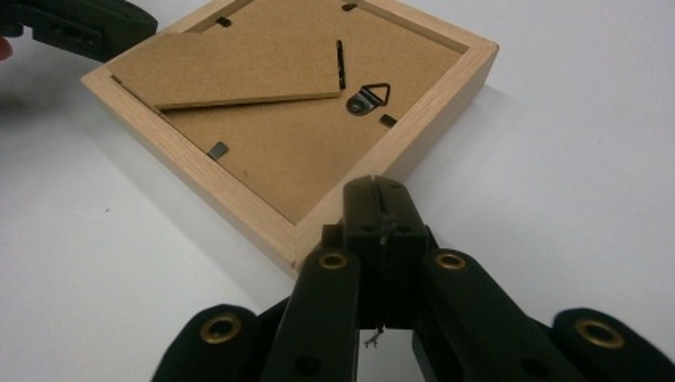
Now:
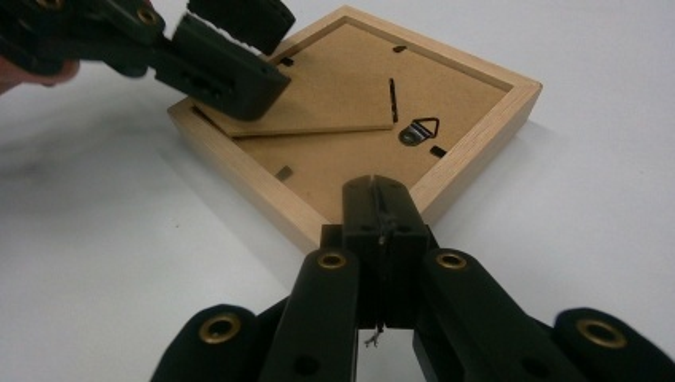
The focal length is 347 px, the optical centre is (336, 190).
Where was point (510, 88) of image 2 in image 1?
[465, 49]
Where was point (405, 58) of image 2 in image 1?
[354, 17]
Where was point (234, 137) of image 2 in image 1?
[160, 110]
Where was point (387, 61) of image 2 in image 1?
[335, 20]
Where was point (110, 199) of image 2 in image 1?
[25, 185]
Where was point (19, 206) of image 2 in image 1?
out of view
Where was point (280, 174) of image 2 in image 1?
[214, 151]
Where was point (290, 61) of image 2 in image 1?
[227, 21]
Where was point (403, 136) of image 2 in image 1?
[351, 104]
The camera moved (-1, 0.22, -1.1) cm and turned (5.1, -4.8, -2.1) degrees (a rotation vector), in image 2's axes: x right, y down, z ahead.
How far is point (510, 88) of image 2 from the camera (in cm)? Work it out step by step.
In image 1: (465, 49)
Lens distortion: small
With the camera's turn undone = (465, 49) rotated by (-5.1, 4.8, 2.1) degrees = (499, 85)
Shift in x = 499 - 510 = -11 px
Pixels from centre = 499 - 336 = 163 px
Depth = (focal length * move right - pixels from centre * move ahead) / shift = (347 * (-1) - 163 * (-1.1)) / (-11) = (-347 - (-179.3)) / (-11) = -167.7 / (-11) = 15.2 cm
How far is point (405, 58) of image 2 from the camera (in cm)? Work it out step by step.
In image 1: (354, 17)
Lens distortion: small
With the camera's turn undone = (354, 17) rotated by (-5.1, 4.8, 2.1) degrees = (388, 54)
Shift in x = 388 - 405 = -17 px
Pixels from centre = 388 - 336 = 52 px
Depth = (focal length * move right - pixels from centre * move ahead) / shift = (347 * (-1) - 52 * (-1.1)) / (-17) = (-347 - (-57.2)) / (-17) = -289.8 / (-17) = 17.0 cm
